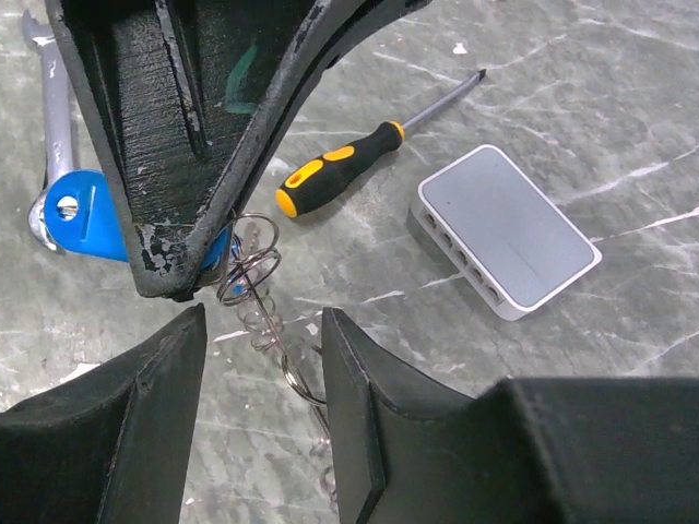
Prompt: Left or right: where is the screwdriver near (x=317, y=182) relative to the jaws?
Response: right

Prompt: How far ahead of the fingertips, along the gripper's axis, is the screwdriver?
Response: 15.0 centimeters

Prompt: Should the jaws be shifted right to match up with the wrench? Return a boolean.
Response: false

